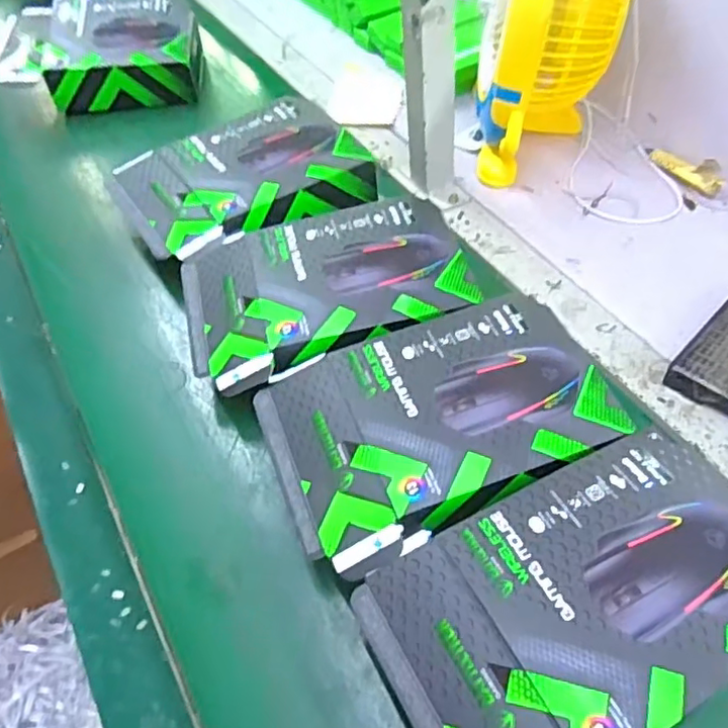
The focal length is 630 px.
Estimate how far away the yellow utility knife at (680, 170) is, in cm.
70.2
